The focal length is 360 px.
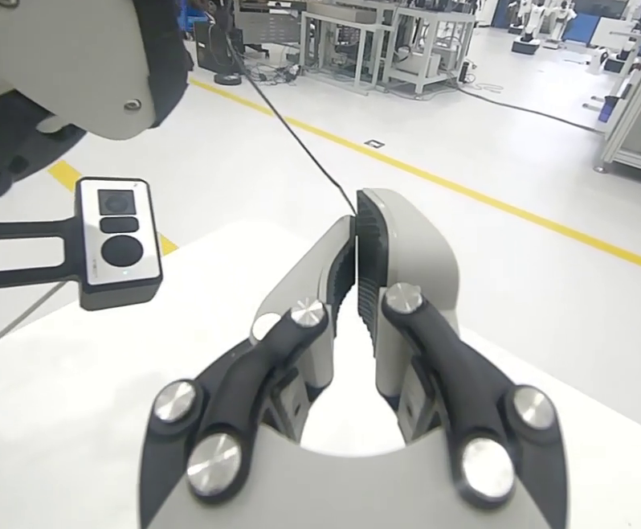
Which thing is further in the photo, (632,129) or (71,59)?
(632,129)

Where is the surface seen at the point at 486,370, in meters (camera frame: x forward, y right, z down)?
(0.078, 0.036, 0.022)

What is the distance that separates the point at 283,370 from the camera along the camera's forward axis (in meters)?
0.082

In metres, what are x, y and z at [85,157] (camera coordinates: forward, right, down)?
(1.976, -1.243, -0.588)

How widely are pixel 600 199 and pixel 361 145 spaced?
160.3 centimetres

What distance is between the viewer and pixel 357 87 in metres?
3.493

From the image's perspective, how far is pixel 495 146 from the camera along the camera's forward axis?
2662mm

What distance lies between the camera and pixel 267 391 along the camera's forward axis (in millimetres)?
78

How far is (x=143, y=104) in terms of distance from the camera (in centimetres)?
12.2

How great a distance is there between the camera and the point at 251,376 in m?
0.078

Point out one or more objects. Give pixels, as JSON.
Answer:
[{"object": "strand", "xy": [291, 137]}]

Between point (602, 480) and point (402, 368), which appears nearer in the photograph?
point (402, 368)

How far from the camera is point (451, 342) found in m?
0.082

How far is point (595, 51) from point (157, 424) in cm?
819.7

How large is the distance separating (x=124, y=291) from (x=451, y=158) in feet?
8.437

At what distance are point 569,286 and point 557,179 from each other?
1.192m

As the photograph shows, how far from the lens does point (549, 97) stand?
4.050 metres

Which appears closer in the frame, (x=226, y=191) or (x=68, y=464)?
(x=68, y=464)
